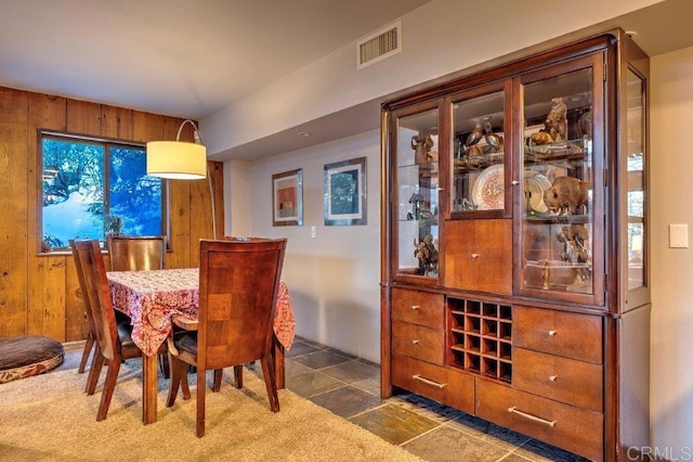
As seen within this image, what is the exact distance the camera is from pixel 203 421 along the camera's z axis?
2.20 metres

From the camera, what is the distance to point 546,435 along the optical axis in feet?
6.51

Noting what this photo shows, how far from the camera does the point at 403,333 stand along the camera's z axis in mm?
2652

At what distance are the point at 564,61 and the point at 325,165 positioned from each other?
8.07 ft

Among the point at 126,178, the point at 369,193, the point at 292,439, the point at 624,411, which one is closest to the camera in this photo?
the point at 624,411

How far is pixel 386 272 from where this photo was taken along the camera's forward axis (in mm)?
2742

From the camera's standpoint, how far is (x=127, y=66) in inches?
132

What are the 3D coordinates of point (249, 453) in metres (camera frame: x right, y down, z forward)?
(-0.47, 1.08, 2.04)

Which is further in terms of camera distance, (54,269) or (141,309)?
(54,269)

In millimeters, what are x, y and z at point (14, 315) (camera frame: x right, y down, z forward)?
(-3026, 765, 3834)

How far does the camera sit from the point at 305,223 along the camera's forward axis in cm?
434

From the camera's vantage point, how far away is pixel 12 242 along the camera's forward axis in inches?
150

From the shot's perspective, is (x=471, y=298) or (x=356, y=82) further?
(x=356, y=82)

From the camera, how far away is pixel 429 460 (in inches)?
79.4

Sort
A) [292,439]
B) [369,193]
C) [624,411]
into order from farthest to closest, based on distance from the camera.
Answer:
[369,193] > [292,439] > [624,411]

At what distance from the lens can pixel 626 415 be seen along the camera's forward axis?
1.82 m

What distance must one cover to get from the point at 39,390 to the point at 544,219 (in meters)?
3.35

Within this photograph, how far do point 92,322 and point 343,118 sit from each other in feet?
7.34

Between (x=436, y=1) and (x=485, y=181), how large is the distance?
1.05 metres

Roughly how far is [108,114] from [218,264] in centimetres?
315

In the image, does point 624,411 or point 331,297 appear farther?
point 331,297

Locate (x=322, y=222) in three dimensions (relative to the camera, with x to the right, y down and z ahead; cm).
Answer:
(-24, -8, 412)

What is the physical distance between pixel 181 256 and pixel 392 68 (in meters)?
3.36
